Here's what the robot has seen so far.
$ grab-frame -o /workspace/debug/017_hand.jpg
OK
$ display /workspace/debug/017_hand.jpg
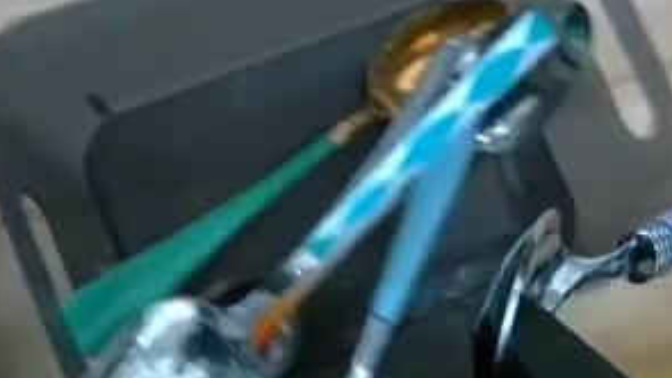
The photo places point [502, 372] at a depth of 8.2 centimeters.
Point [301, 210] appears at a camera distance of 28.0 centimeters.
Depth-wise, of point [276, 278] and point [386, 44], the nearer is point [276, 278].
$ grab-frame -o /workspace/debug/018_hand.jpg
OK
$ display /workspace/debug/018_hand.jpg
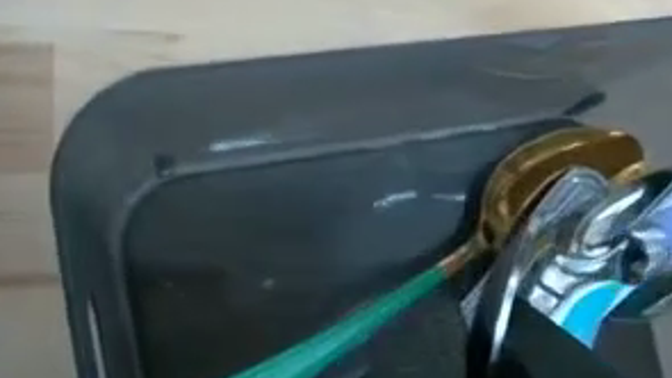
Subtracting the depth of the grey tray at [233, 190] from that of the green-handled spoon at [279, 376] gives -5.1 centimeters.
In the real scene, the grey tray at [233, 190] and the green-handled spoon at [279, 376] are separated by 7.1 centimeters, point to point.
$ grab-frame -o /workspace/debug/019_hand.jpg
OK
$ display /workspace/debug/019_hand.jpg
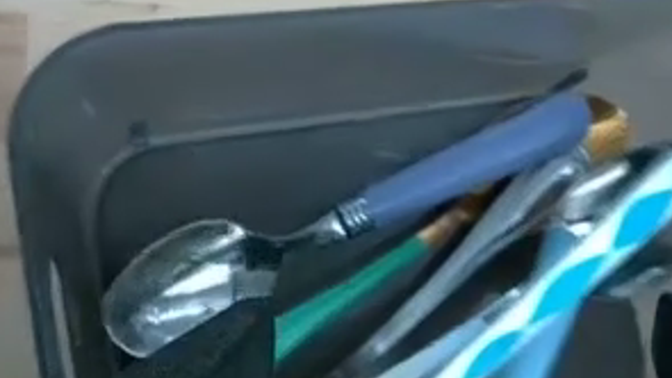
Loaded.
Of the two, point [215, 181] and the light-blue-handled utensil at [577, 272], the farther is point [215, 181].
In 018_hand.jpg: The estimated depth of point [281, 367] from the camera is 18.9 centimeters.
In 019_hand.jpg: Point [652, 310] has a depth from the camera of 26.3 centimeters.
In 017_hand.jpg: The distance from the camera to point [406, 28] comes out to 28.5 centimeters.
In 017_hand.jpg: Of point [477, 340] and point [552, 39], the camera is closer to point [477, 340].
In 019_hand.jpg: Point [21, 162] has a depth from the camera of 14.5 centimeters.
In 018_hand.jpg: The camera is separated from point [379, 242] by 24.6 centimeters.
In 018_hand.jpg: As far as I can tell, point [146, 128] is 23.2 centimeters from the camera.
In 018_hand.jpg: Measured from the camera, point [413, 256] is 24.7 centimeters away.
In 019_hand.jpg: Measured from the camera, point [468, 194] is 22.3 centimeters away.
